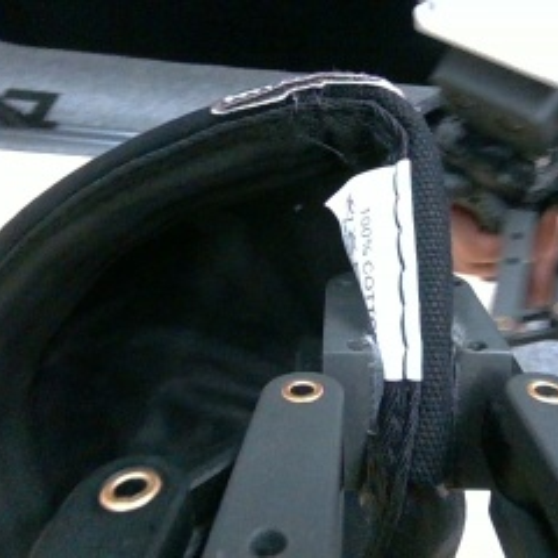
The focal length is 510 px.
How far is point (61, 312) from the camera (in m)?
0.127
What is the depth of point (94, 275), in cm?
12.8
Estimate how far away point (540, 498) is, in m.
0.063
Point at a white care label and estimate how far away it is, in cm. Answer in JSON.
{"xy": [370, 205], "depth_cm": 9.3}
